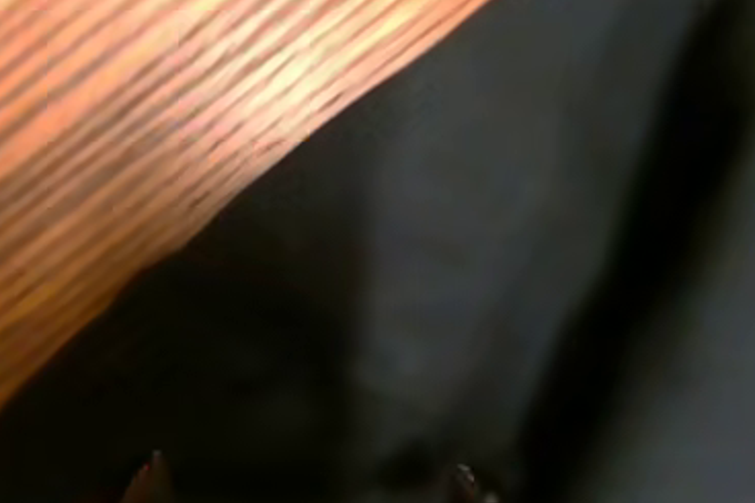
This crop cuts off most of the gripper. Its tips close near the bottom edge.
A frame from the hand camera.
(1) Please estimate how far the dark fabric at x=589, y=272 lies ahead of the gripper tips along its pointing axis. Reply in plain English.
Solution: 4.2 cm along the approach axis.
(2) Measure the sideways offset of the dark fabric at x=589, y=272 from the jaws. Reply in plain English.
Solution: From here, 5.4 cm right.
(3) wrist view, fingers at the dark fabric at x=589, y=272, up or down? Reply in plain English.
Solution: It's up.
